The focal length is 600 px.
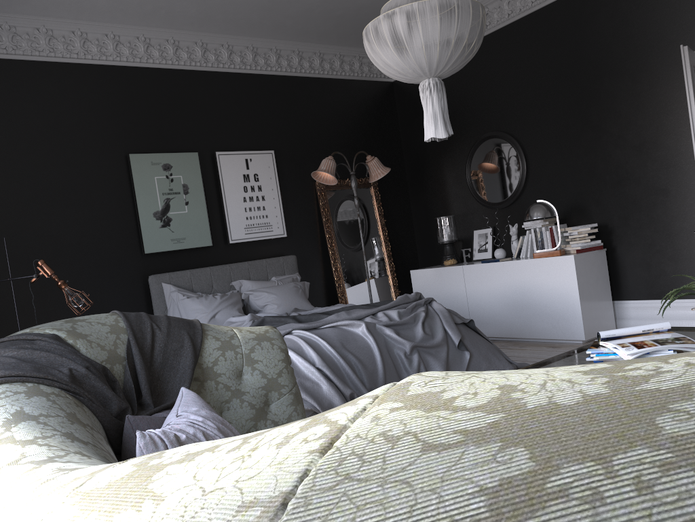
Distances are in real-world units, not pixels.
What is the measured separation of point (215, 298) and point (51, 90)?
2.59 m

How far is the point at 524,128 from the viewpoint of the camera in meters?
6.86

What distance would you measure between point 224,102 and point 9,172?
2.42 m

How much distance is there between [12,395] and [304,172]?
6.32 meters

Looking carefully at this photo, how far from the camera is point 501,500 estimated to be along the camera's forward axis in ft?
0.84

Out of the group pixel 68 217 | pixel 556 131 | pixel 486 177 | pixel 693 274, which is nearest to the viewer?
pixel 693 274

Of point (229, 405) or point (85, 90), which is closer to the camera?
point (229, 405)

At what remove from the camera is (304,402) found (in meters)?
4.04

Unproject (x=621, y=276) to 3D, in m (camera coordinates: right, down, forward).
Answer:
(2.80, 0.03, 6.16)

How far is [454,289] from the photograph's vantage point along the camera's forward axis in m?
7.19

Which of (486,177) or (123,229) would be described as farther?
(486,177)

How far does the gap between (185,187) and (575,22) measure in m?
4.46

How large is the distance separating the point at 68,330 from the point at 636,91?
563 centimetres

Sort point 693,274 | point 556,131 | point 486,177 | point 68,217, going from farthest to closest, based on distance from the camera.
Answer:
1. point 486,177
2. point 556,131
3. point 68,217
4. point 693,274

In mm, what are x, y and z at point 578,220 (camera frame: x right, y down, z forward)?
(2483, -563, 6466)

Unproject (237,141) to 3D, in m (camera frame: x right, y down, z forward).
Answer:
(-1.29, -1.55, 7.06)

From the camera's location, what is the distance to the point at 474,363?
4.94 meters

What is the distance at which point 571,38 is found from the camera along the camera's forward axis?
20.5ft

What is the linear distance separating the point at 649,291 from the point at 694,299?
0.42m

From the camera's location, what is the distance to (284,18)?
6705 millimetres

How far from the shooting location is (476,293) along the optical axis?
6909 mm

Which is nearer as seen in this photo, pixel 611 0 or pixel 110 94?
pixel 611 0

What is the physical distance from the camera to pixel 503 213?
726 centimetres
